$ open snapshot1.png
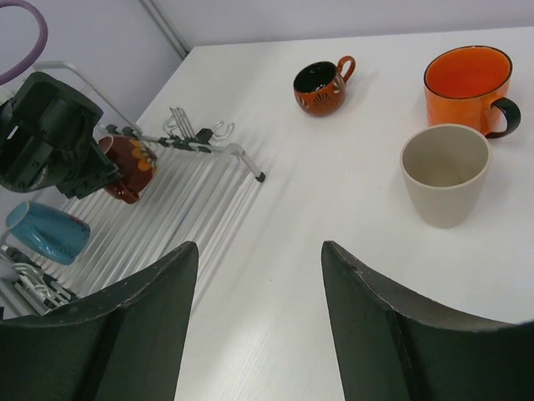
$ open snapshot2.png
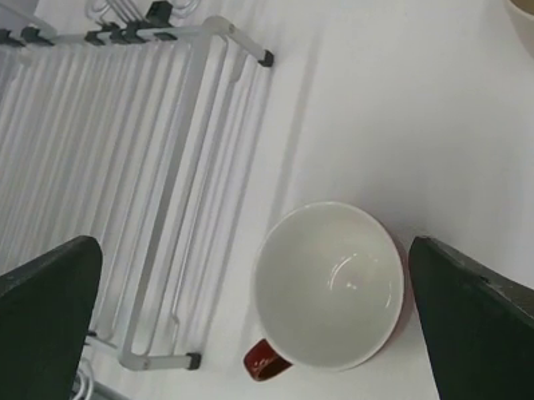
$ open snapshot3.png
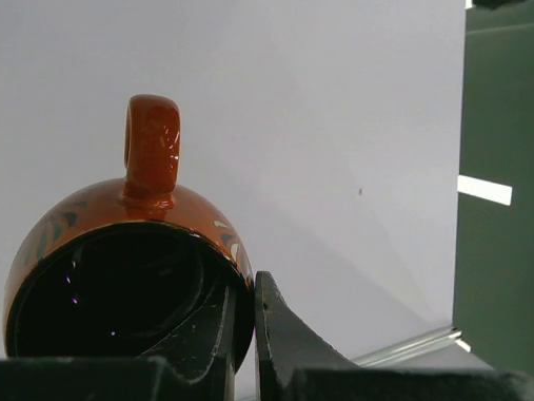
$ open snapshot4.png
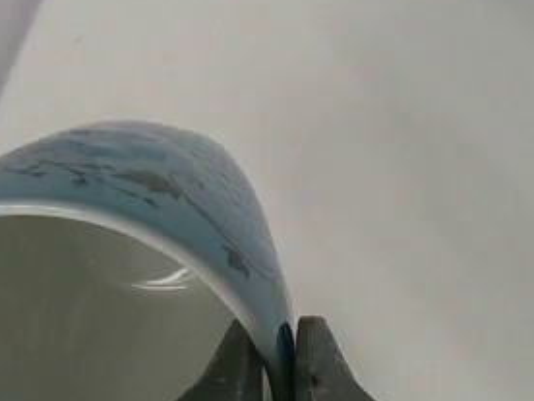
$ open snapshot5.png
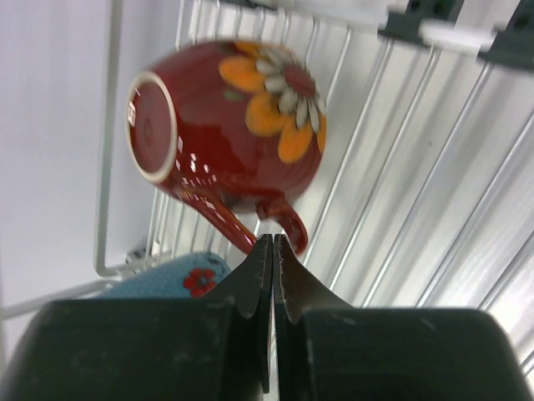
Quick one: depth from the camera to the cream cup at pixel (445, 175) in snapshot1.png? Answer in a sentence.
From the lens, the cream cup at pixel (445, 175) in snapshot1.png is about 0.370 m away.
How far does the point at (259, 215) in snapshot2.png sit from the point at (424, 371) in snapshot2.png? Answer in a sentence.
A string stretched from the point at (424, 371) in snapshot2.png to the point at (259, 215) in snapshot2.png would measure 0.191 m.
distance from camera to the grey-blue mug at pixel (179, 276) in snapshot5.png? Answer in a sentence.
The camera depth at the grey-blue mug at pixel (179, 276) in snapshot5.png is 0.244 m.
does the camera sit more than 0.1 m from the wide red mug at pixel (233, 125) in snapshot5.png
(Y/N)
Y
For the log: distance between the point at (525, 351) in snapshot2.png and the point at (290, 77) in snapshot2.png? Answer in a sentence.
The distance from the point at (525, 351) in snapshot2.png to the point at (290, 77) in snapshot2.png is 0.439 m.
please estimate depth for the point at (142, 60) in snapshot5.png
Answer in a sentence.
Along the camera's viewing axis, the point at (142, 60) in snapshot5.png is 0.365 m out.
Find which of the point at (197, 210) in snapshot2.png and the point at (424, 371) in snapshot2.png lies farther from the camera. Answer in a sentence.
In terms of distance to the camera, between the point at (197, 210) in snapshot2.png and the point at (424, 371) in snapshot2.png the larger belongs to the point at (197, 210) in snapshot2.png.
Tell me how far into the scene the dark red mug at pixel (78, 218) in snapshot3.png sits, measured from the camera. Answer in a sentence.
The dark red mug at pixel (78, 218) in snapshot3.png is at a depth of 0.115 m.
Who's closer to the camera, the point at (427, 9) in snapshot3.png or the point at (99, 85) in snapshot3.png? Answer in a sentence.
The point at (427, 9) in snapshot3.png and the point at (99, 85) in snapshot3.png differ in depth, and the closer of them is the point at (99, 85) in snapshot3.png.
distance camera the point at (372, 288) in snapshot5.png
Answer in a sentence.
From the lens, the point at (372, 288) in snapshot5.png is about 0.231 m away.
